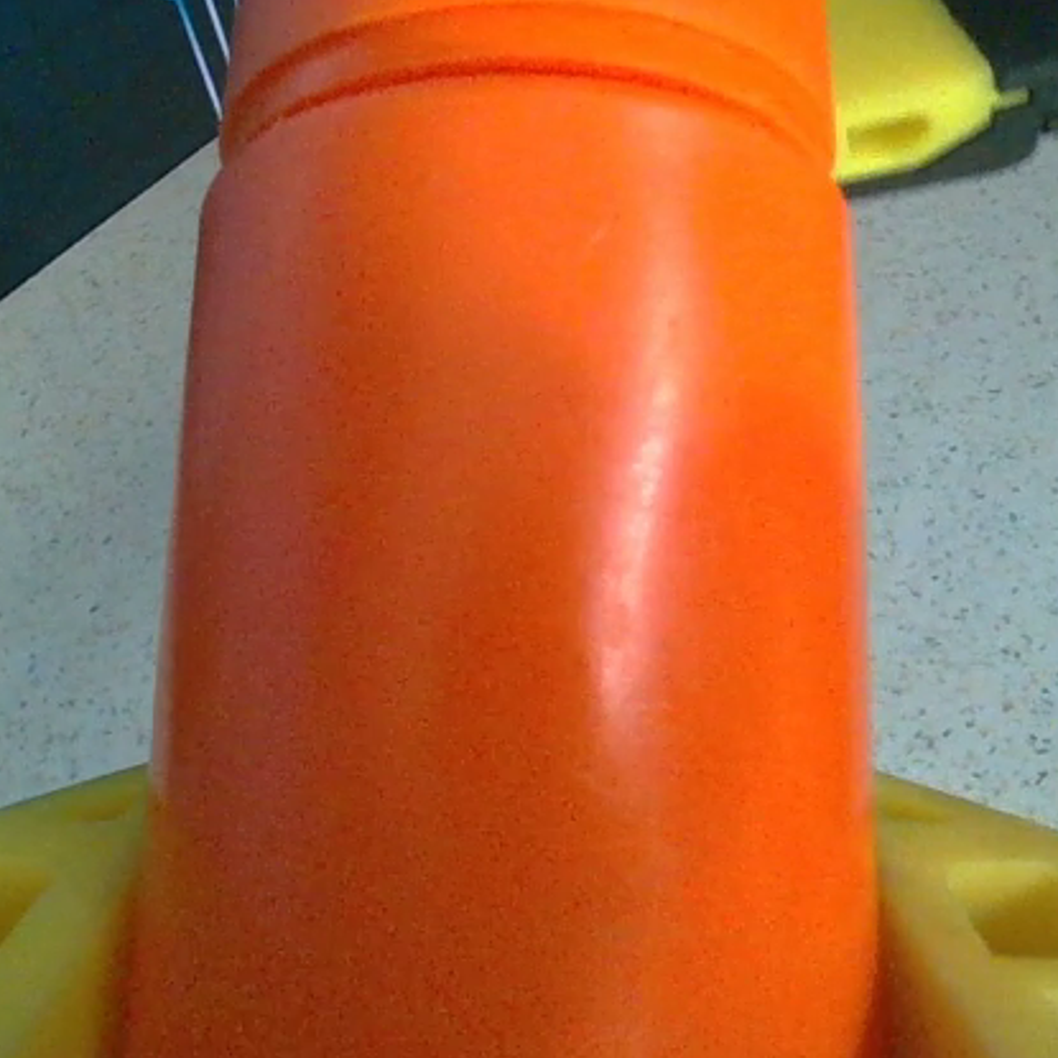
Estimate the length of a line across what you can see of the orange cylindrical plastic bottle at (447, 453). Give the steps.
True size ~ 4.6 cm
Edges: (182, 453), (857, 453)
Size in pixels = 857 - 182 = 675 px
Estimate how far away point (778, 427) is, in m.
0.062
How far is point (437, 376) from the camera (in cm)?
5.8
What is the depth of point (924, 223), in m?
0.446
